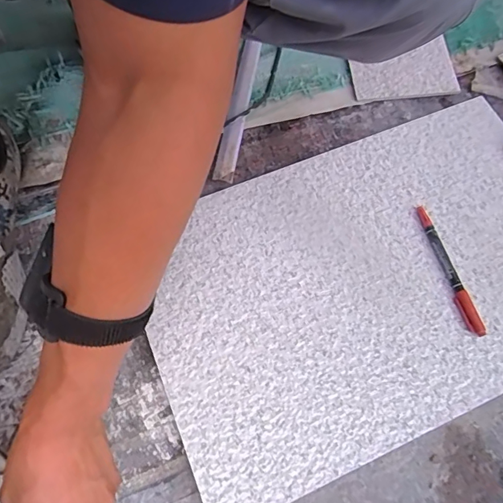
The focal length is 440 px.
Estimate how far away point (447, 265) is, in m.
0.464
